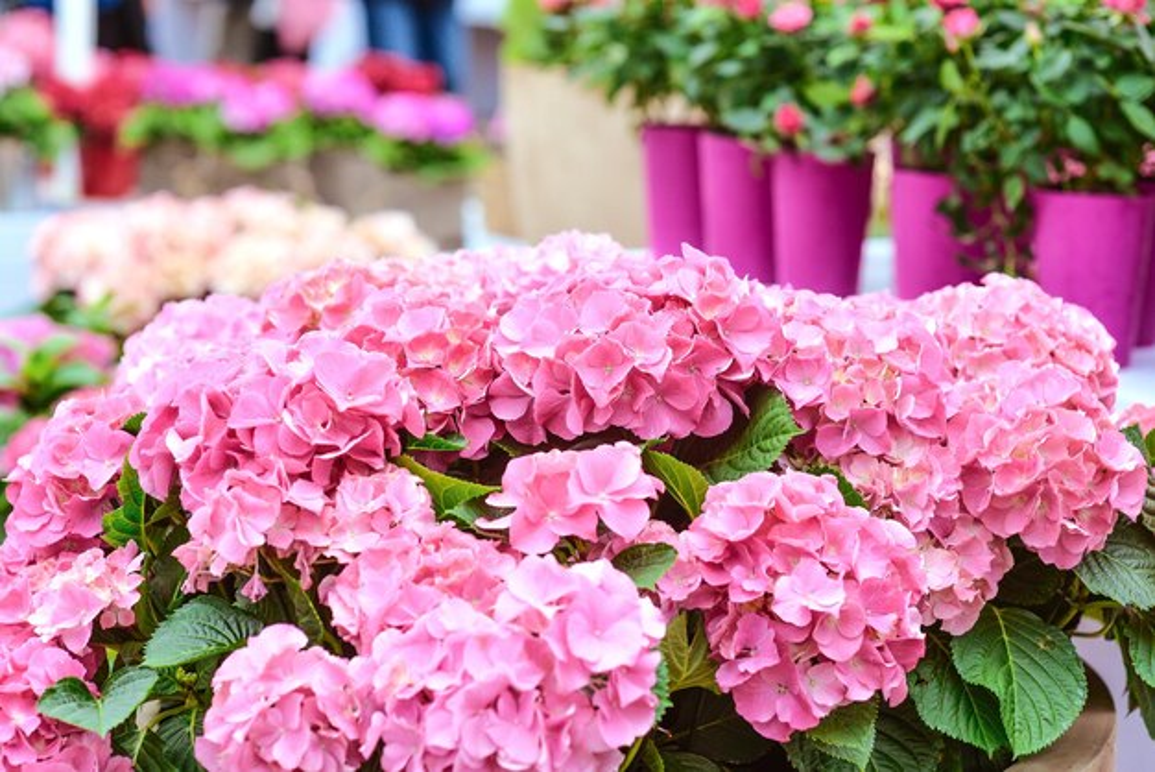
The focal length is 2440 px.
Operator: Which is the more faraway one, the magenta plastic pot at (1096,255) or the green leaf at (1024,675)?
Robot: The magenta plastic pot
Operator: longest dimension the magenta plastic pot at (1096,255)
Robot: About 0.14 m
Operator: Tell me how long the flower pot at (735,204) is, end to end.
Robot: About 0.13 m
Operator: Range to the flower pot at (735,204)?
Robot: About 2.17 m
